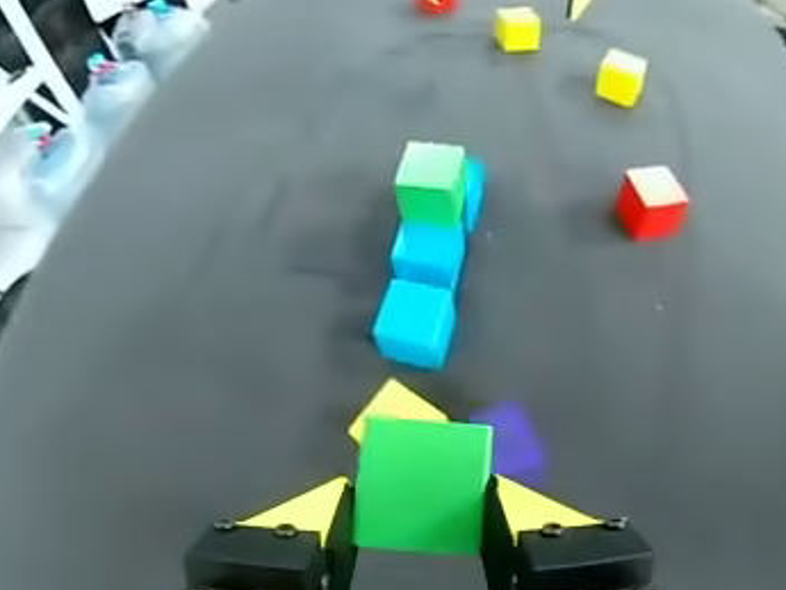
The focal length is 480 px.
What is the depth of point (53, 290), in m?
0.298
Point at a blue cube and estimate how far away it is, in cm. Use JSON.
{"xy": [420, 313], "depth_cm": 22.0}
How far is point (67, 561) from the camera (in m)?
0.196
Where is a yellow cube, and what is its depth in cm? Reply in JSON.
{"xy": [620, 74], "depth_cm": 30.4}
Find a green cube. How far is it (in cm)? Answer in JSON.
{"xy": [424, 472], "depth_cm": 9.7}
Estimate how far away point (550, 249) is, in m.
0.265
